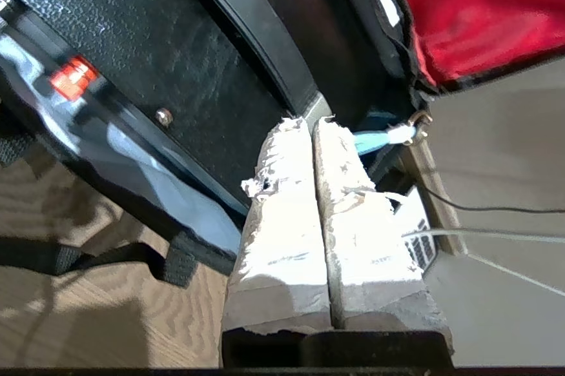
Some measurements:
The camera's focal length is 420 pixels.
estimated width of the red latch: 23 millimeters
